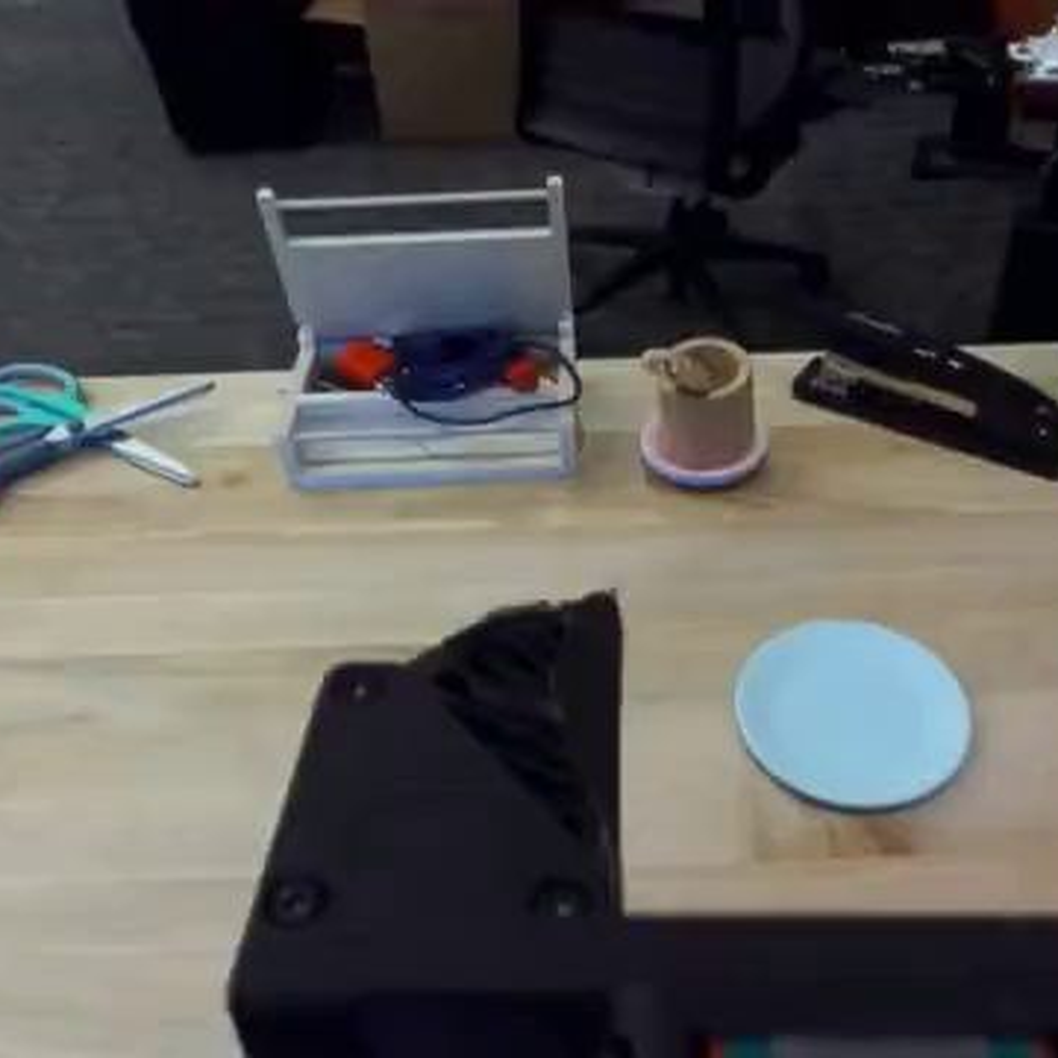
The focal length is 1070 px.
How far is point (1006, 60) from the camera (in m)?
1.425
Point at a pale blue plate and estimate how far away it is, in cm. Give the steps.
Location: (847, 695)
Opposite edges: (736, 715), (968, 715)
Apparent span = 968 - 736 = 232 px
Physical span ≈ 11.4 cm
Distance from the camera = focal length * physical span / apparent span = 1070 * 11.4 / 232 = 52.6 cm
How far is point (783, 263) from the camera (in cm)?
255.4
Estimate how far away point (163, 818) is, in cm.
51.0
